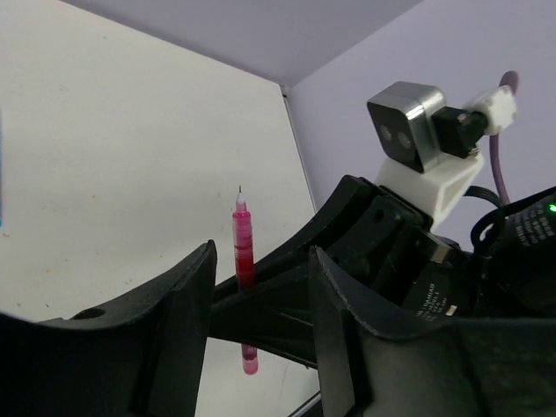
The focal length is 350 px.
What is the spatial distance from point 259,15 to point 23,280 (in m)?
0.571

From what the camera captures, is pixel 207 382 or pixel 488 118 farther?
pixel 207 382

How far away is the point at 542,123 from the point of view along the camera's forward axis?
23.94 inches

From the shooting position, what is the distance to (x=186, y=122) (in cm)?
60.9

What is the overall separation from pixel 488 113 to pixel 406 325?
5.44 inches

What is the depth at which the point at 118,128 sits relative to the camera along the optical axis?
1.653ft

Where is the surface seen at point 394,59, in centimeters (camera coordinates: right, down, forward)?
(26.0, -33.2, 76.5)

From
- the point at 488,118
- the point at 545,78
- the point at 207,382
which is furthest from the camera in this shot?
the point at 545,78

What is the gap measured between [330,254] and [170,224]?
1.288 ft

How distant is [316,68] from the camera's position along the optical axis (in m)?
0.873

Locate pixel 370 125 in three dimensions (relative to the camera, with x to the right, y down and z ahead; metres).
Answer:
(0.217, -0.194, 0.806)

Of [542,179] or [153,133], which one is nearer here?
[153,133]

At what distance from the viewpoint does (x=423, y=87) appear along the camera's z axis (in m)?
0.177

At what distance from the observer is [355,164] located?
833mm

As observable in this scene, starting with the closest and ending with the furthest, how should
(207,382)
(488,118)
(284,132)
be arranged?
(488,118) < (207,382) < (284,132)

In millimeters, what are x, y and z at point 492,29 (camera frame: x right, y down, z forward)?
(406, -339, 650)

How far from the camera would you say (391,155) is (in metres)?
0.209

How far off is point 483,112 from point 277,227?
1.860 feet

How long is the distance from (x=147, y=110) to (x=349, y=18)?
46.5cm

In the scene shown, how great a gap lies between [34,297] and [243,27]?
1.869 feet

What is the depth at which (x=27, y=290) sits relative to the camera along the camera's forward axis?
36.6 centimetres

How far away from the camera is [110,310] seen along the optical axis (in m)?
0.077

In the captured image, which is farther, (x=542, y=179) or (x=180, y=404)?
(x=542, y=179)
